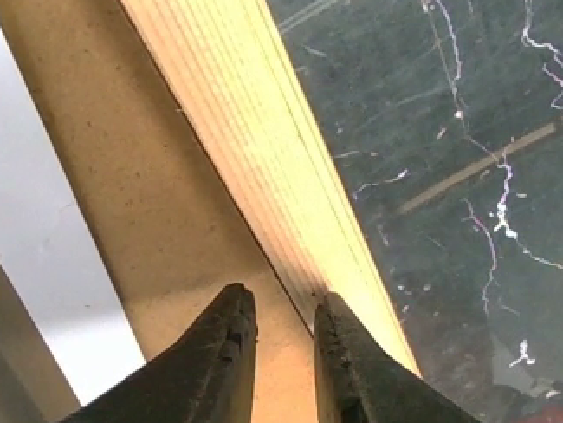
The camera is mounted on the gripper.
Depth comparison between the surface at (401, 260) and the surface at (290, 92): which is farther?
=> surface at (401, 260)
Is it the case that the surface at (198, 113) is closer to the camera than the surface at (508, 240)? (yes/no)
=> yes
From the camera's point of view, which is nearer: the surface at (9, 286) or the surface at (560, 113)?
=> surface at (9, 286)
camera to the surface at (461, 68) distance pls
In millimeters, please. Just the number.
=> 149
